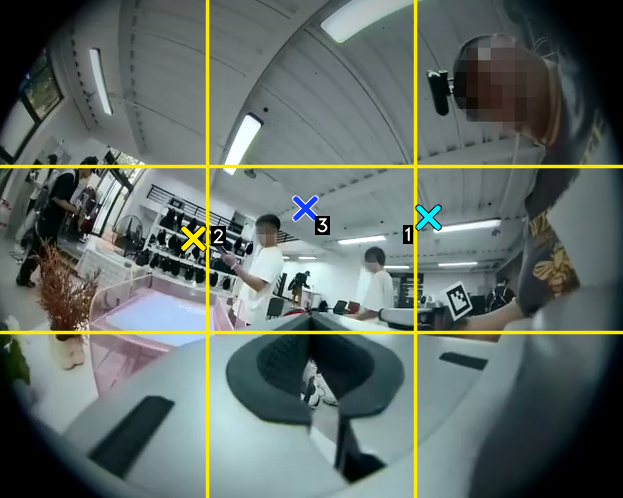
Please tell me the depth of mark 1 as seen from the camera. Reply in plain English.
The depth of mark 1 is 2.4 m.
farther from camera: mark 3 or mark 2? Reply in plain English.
Of mark 3 and mark 2, the camera is farther from mark 3.
